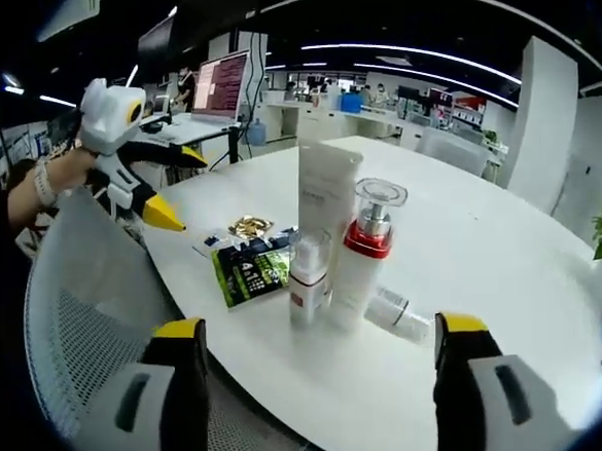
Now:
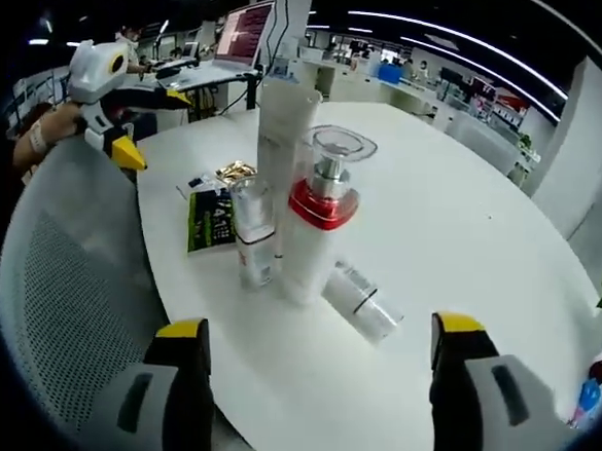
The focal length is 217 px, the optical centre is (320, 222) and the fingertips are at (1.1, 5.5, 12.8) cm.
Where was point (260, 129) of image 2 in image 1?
[301, 186]
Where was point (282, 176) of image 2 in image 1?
[330, 223]
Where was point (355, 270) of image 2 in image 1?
[387, 290]
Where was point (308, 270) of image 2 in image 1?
[360, 298]
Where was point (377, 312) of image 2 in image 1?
[414, 320]
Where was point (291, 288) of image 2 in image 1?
[339, 317]
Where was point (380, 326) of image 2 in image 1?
[419, 329]
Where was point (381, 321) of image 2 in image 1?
[419, 325]
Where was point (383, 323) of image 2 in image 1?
[421, 326]
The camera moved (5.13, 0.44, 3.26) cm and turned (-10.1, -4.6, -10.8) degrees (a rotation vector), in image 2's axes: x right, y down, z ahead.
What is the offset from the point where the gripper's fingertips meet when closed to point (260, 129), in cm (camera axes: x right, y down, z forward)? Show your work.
Match in image 1: (301, 186)
Lens distortion: too large to triangulate
Depth ≈ 14.5 cm
Right of the camera ≈ -4.4 cm
Down from the camera ≈ -6.8 cm
Offset = (right, down, depth) - fingertips = (-4.4, -6.8, 14.5) - (1.1, 5.5, 12.8) = (-5.5, -12.3, 1.7) cm
If I closed now, would that point be between the fingertips? no
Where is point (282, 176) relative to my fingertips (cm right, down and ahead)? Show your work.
Match in image 1: (330, 223)
Lens distortion: small
Corrected for the turn = (330, 223) rotated by (10.1, 4.6, 10.8) degrees = (351, 188)
Parallax in x = 351 - 282 = 69 px
Pixels from centre = 351 - 320 = 31 px
Depth = (focal length × move right - pixels from centre × move ahead) / parallax = (217 × 5.13 - 31 × 3.26) / 69 = (1113.21 - 101.06) / 69 = 1012.15 / 69 = 14.7 cm
Right of the camera ≈ -2.7 cm
Down from the camera ≈ -3.2 cm
Offset = (right, down, depth) - fingertips = (-2.7, -3.2, 14.7) - (1.1, 5.5, 12.8) = (-3.8, -8.7, 1.9) cm
If I closed now, would that point be between the fingertips? no
